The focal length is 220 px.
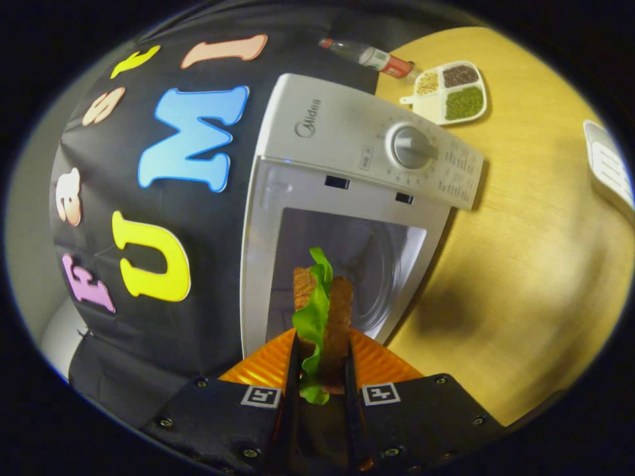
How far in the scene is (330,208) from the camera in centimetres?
18.4

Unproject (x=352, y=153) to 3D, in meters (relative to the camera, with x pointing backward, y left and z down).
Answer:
(-0.140, -0.025, -0.069)

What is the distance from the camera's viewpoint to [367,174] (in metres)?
0.150

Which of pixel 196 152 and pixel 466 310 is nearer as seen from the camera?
pixel 466 310

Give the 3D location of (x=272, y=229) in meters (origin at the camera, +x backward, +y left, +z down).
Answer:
(-0.177, 0.039, -0.008)

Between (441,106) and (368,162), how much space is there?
246 mm

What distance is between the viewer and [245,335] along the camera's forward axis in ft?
0.714

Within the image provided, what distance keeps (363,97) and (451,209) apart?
0.214 metres

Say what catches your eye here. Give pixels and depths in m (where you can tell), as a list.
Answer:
- white microwave (323, 125): 0.126 m
- wooden table (528, 264)

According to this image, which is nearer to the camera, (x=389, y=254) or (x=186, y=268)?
(x=389, y=254)

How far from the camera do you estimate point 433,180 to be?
0.545 feet

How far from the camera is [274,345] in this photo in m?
0.104

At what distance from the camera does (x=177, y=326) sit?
0.584 m

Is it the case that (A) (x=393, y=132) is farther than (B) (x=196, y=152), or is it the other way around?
(B) (x=196, y=152)

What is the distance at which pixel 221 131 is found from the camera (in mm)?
456

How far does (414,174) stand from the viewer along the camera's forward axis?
0.158m

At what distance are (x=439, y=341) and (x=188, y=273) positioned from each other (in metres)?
0.646

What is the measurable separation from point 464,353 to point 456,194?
23.3 centimetres
